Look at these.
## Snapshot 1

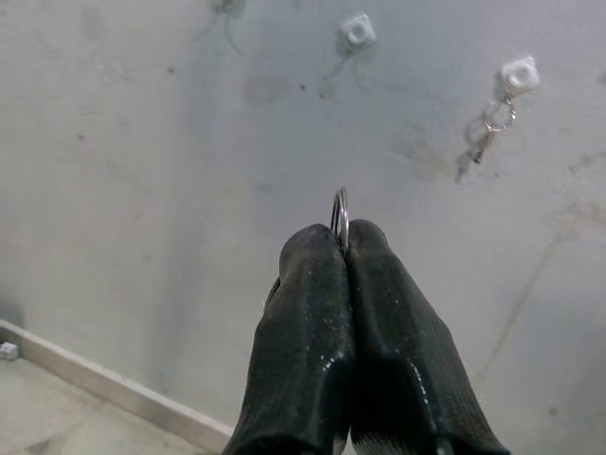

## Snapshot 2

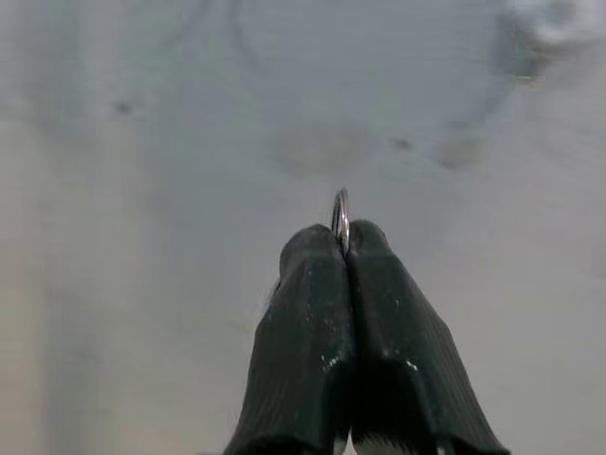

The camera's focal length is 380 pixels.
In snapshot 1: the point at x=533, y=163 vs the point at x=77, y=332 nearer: The point at x=533, y=163.
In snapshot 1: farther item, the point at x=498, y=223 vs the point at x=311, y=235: The point at x=498, y=223.
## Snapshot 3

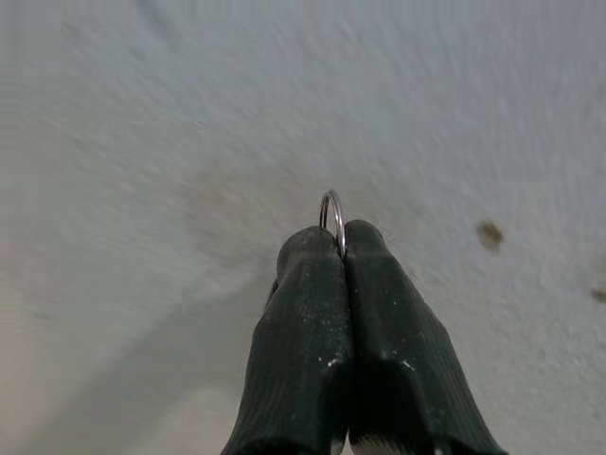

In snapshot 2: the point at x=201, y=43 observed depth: 26.7 cm.
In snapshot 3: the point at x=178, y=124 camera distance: 11.6 cm.
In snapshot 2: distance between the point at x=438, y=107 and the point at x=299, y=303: 21.5 cm.
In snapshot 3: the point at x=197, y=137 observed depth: 11.6 cm.
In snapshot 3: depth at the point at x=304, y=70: 10.1 cm.
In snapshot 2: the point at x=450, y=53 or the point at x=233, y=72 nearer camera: The point at x=450, y=53.
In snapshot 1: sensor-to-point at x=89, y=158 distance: 81.3 cm.
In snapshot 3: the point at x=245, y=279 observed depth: 12.4 cm.
